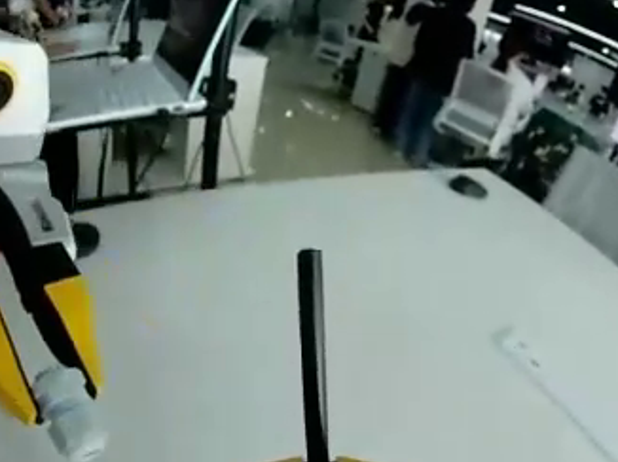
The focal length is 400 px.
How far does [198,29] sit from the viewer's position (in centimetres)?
56.8

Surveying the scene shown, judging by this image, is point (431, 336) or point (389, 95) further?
point (389, 95)

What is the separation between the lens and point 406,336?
45.6cm

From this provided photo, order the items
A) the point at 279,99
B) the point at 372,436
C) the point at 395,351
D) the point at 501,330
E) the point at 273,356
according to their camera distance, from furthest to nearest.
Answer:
the point at 279,99 > the point at 501,330 > the point at 395,351 > the point at 273,356 > the point at 372,436

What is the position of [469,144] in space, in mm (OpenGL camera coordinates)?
(1070, 594, -2506)

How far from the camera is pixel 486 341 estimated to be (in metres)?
0.473

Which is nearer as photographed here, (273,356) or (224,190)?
(273,356)

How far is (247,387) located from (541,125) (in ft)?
8.939

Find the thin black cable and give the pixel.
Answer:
(311, 337)

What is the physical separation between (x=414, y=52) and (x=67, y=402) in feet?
11.637

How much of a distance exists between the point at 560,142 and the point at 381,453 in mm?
2611

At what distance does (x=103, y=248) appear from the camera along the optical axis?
18.60 inches

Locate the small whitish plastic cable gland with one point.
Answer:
(72, 425)

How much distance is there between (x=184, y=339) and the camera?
0.384 metres

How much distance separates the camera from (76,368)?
0.419ft

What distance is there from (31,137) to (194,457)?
26.6 cm

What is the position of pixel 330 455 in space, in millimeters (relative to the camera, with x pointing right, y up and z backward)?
(19, -193, -308)

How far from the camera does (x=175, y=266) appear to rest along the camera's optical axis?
47.6 centimetres

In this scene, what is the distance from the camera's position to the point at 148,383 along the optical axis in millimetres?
330
